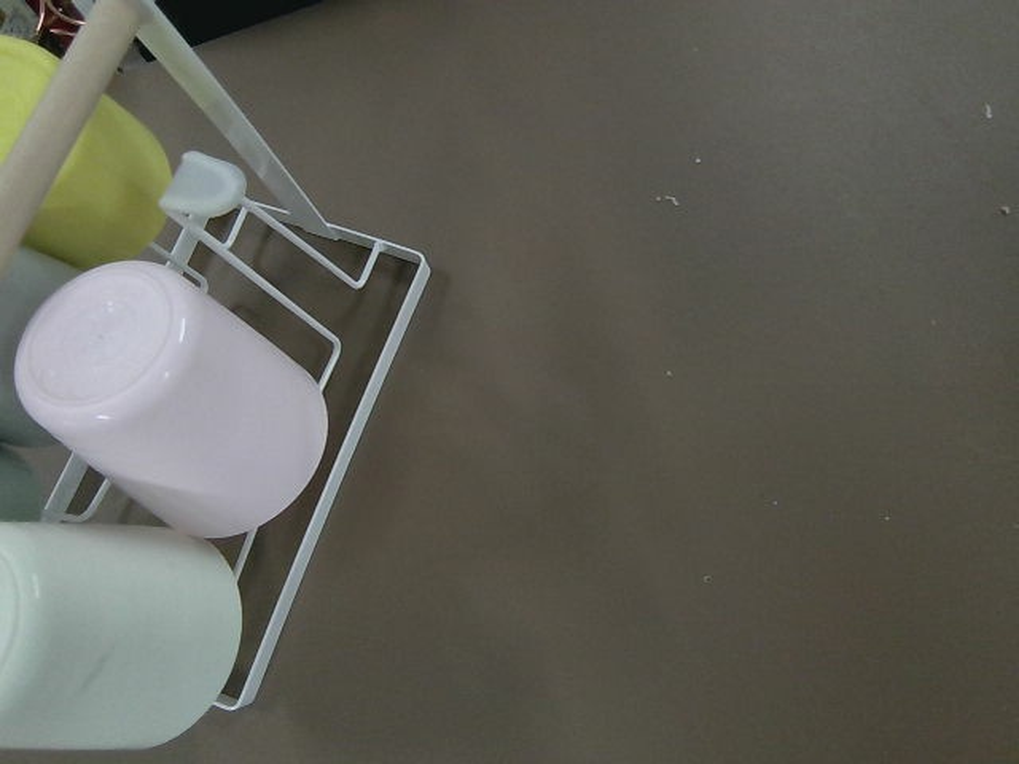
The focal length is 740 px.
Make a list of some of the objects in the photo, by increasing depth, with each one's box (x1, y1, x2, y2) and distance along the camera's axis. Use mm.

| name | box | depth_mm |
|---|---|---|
| white plastic cup | [16, 261, 328, 538] | 205 |
| white plastic cup | [0, 522, 240, 750] | 209 |
| white metal cup rack | [0, 0, 430, 710] | 224 |
| white plastic cup | [0, 247, 78, 446] | 255 |
| yellow plastic cup | [0, 35, 172, 269] | 278 |

